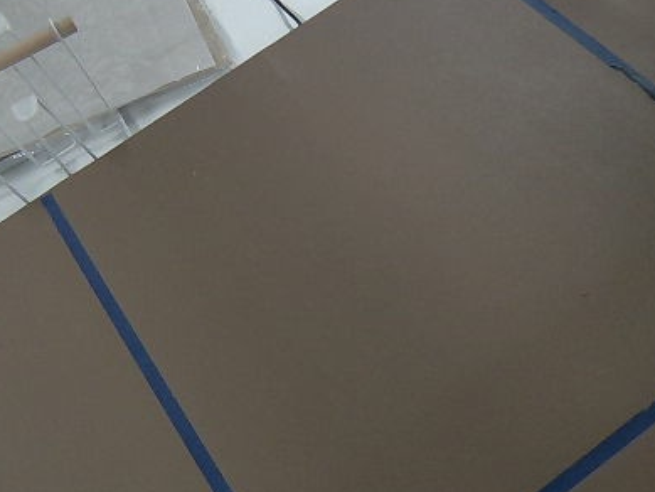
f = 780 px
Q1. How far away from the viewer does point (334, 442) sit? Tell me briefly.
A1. 491 mm.

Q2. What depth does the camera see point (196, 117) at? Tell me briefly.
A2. Its depth is about 633 mm.

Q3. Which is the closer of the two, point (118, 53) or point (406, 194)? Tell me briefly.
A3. Going with point (406, 194).

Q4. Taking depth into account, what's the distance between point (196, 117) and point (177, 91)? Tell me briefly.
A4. 154 mm or so.

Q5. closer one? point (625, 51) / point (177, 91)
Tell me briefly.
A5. Going with point (625, 51).

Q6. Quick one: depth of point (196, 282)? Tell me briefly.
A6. Looks like 562 mm.

